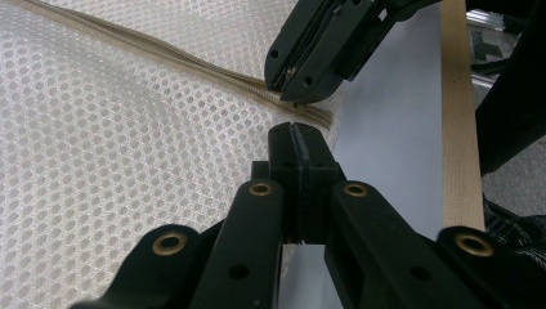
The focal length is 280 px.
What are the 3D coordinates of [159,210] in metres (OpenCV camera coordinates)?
(-0.039, 0.019, 0.095)

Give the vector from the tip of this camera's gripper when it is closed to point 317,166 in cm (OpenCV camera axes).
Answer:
(0.1, 0.1, -4.2)

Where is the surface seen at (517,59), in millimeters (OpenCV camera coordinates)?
(208, -81, 237)

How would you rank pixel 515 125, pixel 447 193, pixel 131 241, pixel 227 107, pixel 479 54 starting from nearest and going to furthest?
pixel 131 241, pixel 227 107, pixel 447 193, pixel 515 125, pixel 479 54

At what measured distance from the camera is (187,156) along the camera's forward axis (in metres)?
0.104

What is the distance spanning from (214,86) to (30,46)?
0.251 ft

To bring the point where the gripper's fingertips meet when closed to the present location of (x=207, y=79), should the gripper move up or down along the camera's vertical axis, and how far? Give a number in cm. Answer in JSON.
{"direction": "up", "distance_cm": 3.3}

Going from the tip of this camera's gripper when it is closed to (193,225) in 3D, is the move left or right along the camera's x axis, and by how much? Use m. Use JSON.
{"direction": "left", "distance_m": 0.037}

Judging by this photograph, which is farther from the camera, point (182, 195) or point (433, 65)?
point (433, 65)

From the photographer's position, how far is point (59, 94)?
106 mm

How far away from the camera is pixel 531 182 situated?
732 millimetres

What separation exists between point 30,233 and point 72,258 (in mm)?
16

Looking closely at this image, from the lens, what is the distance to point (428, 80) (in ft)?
0.484

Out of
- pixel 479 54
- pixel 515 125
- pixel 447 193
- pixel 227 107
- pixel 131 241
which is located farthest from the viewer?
pixel 479 54

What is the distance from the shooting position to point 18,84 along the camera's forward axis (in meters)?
0.106

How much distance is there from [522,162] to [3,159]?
1022 mm

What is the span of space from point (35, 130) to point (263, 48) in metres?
0.096

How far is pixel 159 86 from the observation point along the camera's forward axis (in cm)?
11.4

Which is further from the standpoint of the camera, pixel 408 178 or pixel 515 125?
pixel 515 125

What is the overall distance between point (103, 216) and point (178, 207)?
24 millimetres

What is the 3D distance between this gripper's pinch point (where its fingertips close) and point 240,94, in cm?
3.5

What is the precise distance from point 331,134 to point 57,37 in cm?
12.4

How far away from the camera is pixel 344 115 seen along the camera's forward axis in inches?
5.12

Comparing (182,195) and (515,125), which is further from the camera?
(515,125)

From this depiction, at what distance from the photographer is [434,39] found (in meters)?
0.165

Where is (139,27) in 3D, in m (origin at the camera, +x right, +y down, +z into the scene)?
(-0.062, -0.059, 0.129)

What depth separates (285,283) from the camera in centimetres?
9.4
